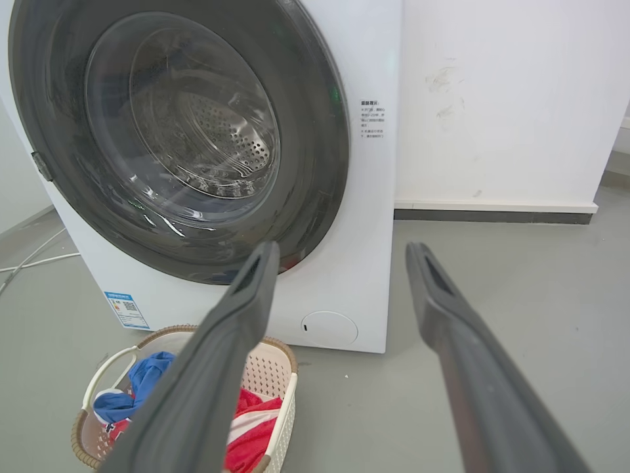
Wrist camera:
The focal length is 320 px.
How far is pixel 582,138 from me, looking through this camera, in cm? 87 cm
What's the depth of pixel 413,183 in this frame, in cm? 106 cm
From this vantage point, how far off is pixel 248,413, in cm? 55 cm
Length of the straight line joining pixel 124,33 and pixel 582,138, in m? 1.11 m
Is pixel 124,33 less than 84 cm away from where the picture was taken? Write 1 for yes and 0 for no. 1
